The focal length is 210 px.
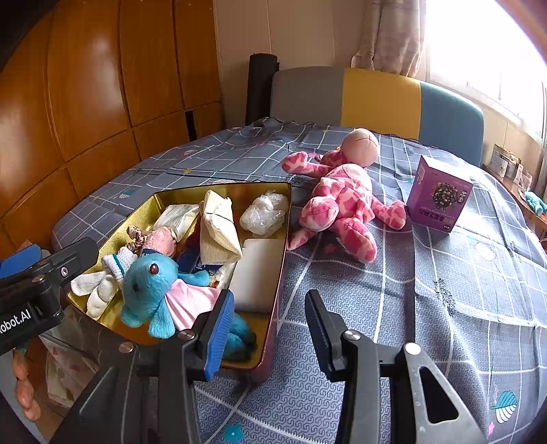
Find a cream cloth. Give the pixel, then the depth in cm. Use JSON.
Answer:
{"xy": [217, 229], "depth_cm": 22.1}

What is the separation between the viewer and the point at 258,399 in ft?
0.479

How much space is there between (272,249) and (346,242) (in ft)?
0.304

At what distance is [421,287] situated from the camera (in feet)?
0.676

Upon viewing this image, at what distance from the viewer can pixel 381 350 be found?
0.222ft

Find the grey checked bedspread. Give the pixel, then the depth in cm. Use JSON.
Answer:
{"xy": [444, 290], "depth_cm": 21.1}

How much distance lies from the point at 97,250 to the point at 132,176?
692mm

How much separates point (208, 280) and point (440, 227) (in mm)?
405

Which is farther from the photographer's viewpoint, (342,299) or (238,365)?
(342,299)

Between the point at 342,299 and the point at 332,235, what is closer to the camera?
the point at 342,299

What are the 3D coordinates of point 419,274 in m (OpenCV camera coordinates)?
(0.198, 0.046, 0.221)

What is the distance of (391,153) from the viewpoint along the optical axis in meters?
0.580

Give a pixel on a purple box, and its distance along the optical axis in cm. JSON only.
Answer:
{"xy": [437, 194], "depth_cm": 26.7}

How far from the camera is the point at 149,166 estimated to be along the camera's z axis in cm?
66.5

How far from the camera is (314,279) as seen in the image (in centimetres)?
24.6

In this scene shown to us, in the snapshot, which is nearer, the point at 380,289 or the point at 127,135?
the point at 380,289

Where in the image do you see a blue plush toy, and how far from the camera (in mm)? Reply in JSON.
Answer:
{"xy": [150, 280], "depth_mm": 161}

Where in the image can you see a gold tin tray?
[277, 273]

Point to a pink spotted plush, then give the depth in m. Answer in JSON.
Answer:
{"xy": [342, 198], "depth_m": 0.261}

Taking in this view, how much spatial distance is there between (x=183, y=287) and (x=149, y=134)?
1041mm

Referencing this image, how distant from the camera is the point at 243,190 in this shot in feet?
1.124

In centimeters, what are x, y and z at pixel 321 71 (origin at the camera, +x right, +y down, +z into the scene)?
(25.3, -80.9, 75.3)

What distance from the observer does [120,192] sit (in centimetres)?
53.3
